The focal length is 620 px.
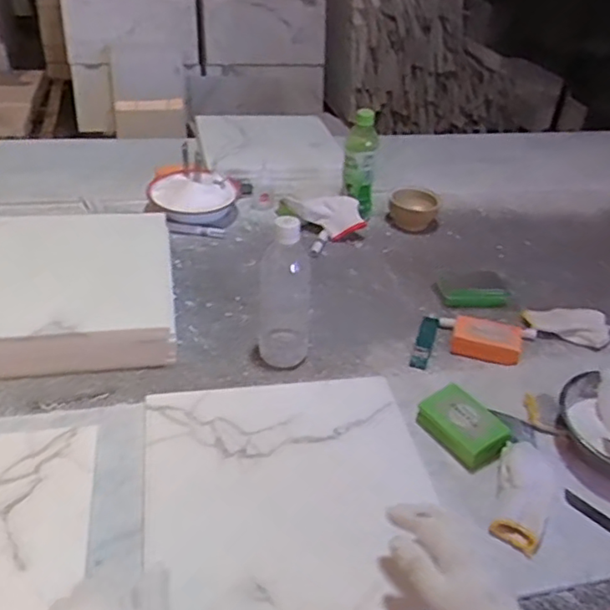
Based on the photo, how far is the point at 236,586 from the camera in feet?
1.837

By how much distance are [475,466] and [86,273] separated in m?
0.572

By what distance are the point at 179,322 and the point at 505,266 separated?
62.1 cm

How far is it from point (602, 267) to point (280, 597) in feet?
2.812

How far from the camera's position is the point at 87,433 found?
67.3cm

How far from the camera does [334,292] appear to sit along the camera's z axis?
3.210 feet

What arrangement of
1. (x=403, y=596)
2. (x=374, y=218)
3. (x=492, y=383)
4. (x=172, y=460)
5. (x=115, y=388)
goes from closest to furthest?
1. (x=403, y=596)
2. (x=172, y=460)
3. (x=115, y=388)
4. (x=492, y=383)
5. (x=374, y=218)

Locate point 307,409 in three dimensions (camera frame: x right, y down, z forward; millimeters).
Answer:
(3, 124, 728)

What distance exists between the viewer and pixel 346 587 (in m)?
0.573

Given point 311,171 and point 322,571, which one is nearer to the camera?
point 322,571

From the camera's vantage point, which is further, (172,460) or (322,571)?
(172,460)

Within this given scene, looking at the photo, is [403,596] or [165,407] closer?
[403,596]

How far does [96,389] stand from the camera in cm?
77.2

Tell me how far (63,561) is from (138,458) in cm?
13.0

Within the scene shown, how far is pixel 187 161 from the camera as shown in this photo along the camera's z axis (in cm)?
117.1

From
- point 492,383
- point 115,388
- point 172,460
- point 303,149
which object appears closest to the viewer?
point 172,460

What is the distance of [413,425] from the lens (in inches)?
29.24

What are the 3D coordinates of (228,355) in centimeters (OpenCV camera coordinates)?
(-10.5, 6.9, 84.3)

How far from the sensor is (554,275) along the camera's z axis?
1111 mm

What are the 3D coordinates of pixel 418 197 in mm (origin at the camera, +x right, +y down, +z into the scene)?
(216, -205, 1175)

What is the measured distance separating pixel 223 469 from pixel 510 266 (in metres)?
0.713

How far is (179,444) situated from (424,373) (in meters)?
0.343

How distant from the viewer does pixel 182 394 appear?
2.469 ft
